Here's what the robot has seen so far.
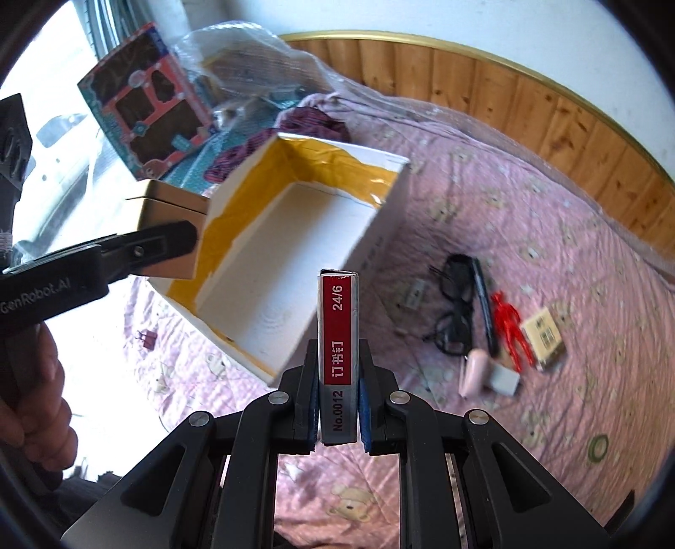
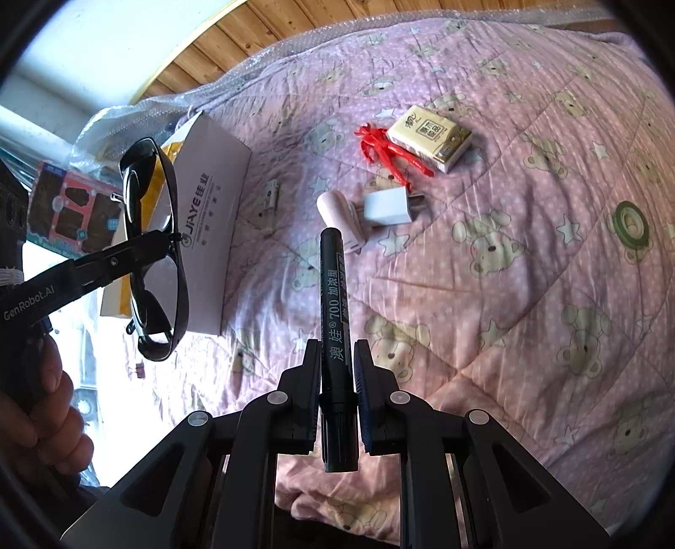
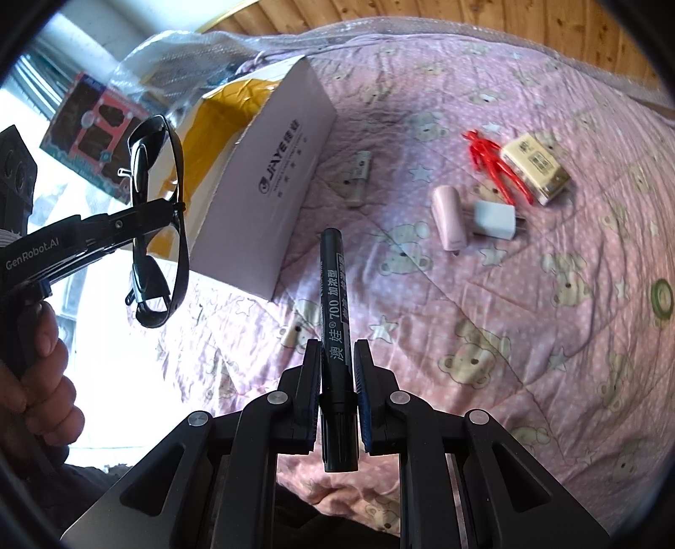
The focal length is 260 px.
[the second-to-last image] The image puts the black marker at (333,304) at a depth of 125 mm.
